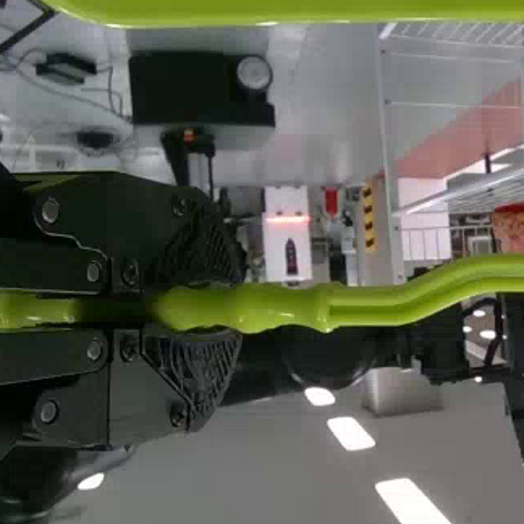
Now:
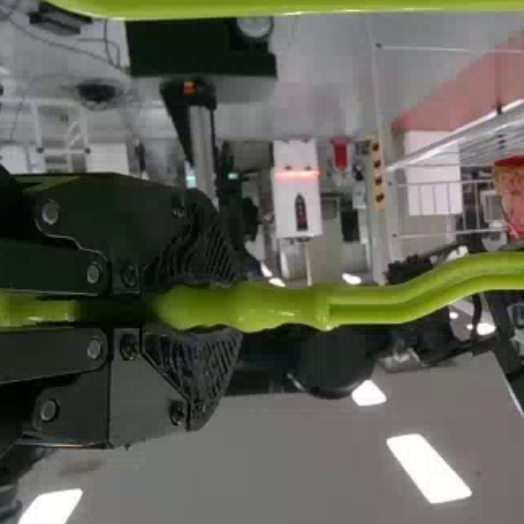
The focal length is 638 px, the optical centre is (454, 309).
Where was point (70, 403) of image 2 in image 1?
on the gripper
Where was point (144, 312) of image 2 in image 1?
on the gripper
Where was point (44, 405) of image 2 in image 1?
on the gripper
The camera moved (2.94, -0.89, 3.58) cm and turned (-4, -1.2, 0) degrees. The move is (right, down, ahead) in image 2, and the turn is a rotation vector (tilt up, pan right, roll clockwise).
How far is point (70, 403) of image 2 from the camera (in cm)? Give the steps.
Same point in image 1: it moves with the camera, so can't triangulate
Depth by eye ≈ 14.3 cm
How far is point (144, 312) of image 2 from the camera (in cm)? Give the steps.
Same point in image 1: it moves with the camera, so can't triangulate
Depth by eye ≈ 16.2 cm
